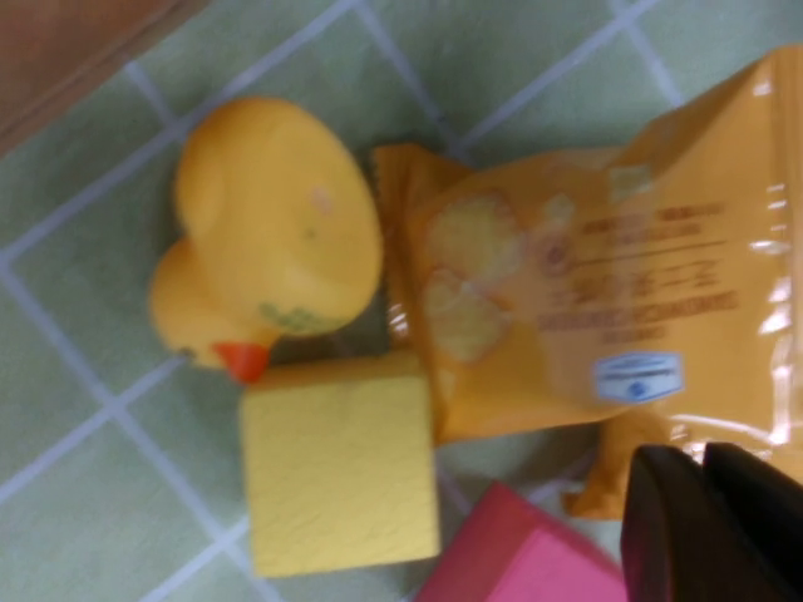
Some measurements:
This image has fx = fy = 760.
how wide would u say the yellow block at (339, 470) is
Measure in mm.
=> About 37 mm
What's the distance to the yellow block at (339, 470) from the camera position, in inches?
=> About 5.9 in
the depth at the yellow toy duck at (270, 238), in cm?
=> About 14.2 cm
